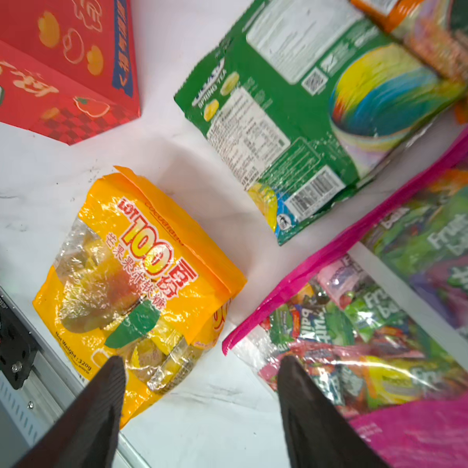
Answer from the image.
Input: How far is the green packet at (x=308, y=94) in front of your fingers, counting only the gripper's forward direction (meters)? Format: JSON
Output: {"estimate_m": 0.132}
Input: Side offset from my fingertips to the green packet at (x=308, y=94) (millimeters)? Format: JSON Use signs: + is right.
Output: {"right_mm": 71}
